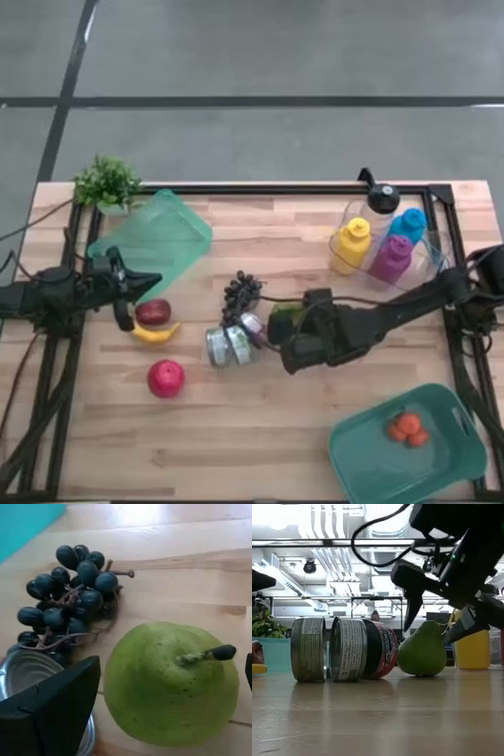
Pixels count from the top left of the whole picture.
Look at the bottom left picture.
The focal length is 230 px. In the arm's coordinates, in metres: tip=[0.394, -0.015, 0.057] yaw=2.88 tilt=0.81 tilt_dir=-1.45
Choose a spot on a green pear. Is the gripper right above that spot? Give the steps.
Green pear: at (168, 687)
Spot straight below the gripper: (179, 666)
Error right in the image ≈ 0.000 m
Error up in the image ≈ -0.012 m
Image right, in the arm's axes = (cos(yaw), sin(yaw)) = (cos(2.88), sin(2.88)) = (-0.966, 0.259)
Image up, in the arm's axes = (-sin(yaw), cos(yaw)) = (-0.259, -0.966)
Move = error right · image right + error up · image up = 0.000 · (-0.966, 0.259) + (-0.012) · (-0.259, -0.966) = (0.003, 0.012) m
Target = tip + move = (0.394, -0.015) + (0.003, 0.012) = (0.397, -0.003) m
Distance to move = √(0.003² + 0.012²) = 0.012 m
Lined up (within 0.02 m)? 0.012 < 0.02, so yes
